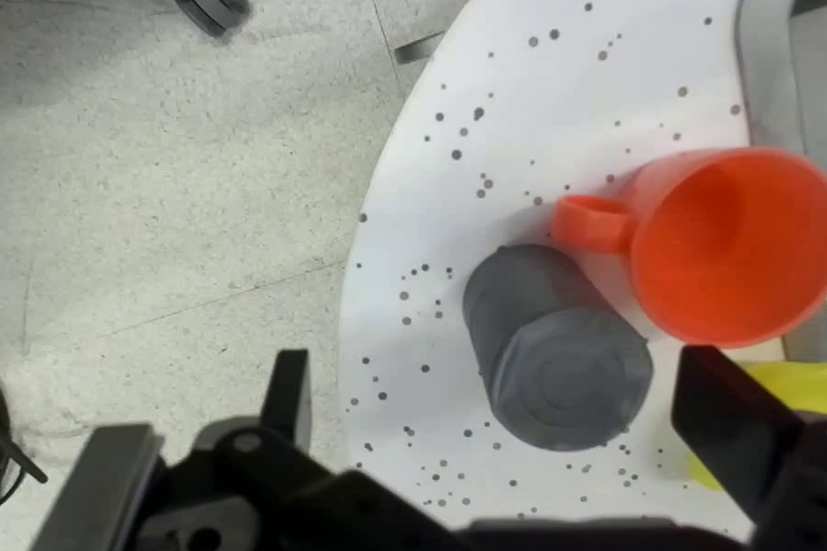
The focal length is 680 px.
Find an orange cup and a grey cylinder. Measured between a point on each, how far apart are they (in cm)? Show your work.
Orange cup: at (724, 223), depth ≈ 20.5 cm
Grey cylinder: at (564, 361), depth ≈ 16.7 cm
Gap across the image ≈ 7.0 cm
Depth gap = 20.5 - 16.7 = 3.8 cm
Distance = sqrt(gap across the image^2 + depth gap^2) = sqrt(7.0^2 + 3.8^2) = 8.0 cm
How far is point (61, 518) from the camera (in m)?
0.094
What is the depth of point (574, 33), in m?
0.205
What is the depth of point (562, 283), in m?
0.187
